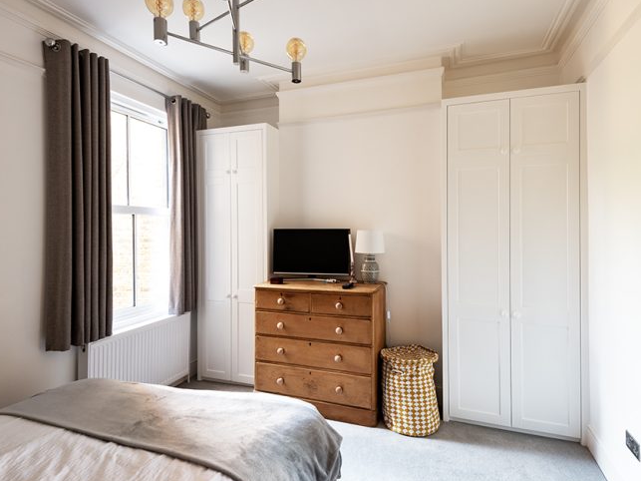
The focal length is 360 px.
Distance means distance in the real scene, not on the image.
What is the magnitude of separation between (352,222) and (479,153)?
122 cm

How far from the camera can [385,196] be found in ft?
10.5

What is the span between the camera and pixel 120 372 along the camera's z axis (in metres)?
2.78

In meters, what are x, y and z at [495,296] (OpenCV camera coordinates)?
(1.27, 0.41, 2.56)

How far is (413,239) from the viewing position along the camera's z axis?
3120 millimetres

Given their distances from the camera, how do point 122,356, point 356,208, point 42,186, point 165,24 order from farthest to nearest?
point 356,208 → point 122,356 → point 42,186 → point 165,24

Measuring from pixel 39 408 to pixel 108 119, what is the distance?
191 cm

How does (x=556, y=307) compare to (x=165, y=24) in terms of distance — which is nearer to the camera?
(x=165, y=24)

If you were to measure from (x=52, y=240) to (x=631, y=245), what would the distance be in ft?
10.9

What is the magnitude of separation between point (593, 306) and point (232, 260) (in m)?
2.84

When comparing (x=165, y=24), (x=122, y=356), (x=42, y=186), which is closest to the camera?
(x=165, y=24)

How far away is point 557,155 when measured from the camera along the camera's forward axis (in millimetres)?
2417

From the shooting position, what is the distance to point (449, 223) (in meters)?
2.67

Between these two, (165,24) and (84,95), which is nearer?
(165,24)

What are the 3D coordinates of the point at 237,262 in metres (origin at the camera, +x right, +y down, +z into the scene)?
(-0.78, 0.21, 3.38)

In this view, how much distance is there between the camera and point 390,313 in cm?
318

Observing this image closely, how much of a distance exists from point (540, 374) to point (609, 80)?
191 centimetres

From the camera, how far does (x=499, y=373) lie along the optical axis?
2.57m

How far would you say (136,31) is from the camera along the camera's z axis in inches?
101

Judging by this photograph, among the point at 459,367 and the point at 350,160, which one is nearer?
the point at 459,367

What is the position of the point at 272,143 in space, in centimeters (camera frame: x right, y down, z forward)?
(-45, -93, 339)

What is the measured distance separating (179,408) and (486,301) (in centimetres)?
211

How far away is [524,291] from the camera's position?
2499 millimetres
